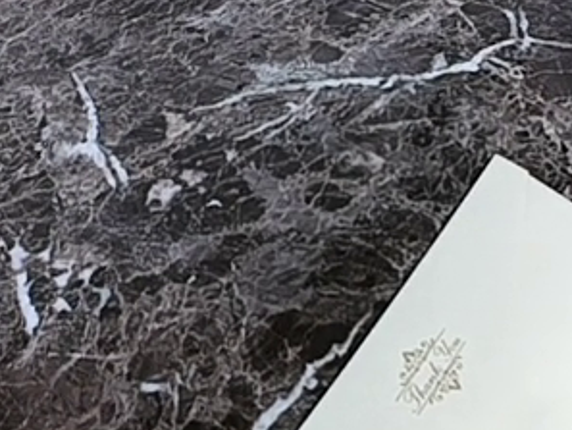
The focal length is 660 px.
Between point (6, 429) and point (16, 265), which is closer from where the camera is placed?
point (6, 429)

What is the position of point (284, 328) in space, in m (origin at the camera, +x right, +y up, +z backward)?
(-0.001, -0.043, -0.250)

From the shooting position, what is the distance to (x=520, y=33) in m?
0.345

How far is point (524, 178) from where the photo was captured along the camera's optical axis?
292 mm

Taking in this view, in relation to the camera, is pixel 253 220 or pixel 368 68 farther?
pixel 368 68

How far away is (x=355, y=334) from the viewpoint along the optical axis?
251 mm

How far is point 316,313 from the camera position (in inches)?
10.02

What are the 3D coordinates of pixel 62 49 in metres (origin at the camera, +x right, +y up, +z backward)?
(-0.113, 0.081, -0.313)

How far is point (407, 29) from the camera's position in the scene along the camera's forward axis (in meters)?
0.337

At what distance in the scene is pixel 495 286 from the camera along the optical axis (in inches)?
10.36

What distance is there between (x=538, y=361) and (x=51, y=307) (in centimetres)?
19.3

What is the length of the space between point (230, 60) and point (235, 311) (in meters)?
0.128

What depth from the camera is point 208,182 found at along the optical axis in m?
0.281

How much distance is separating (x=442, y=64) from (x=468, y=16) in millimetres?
45

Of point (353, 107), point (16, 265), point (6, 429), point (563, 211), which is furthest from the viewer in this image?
point (353, 107)

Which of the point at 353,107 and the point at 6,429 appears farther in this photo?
the point at 353,107

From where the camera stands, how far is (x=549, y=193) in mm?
289

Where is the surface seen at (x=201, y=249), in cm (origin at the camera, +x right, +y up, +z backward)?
(-3.4, -1.4, -26.5)

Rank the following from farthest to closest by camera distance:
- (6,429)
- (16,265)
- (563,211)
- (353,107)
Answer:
1. (353,107)
2. (563,211)
3. (16,265)
4. (6,429)

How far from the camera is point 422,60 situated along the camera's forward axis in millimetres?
327

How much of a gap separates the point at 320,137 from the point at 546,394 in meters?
0.148

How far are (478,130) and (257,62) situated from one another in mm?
112

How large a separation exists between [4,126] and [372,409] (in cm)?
20.3
